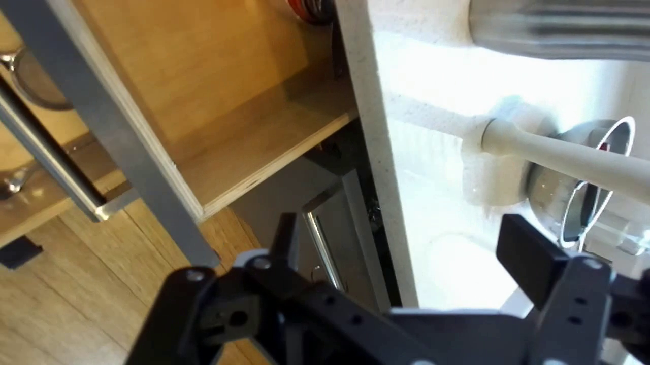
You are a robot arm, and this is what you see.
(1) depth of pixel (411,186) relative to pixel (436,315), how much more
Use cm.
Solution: 24.4
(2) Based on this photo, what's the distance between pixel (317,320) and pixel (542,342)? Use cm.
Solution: 4.6
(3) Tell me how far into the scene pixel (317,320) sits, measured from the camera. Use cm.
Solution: 8.4
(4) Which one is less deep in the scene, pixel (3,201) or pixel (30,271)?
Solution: pixel (3,201)
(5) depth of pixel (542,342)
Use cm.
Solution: 7.4
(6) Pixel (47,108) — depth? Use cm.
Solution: 41.5
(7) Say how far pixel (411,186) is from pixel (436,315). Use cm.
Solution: 25.0
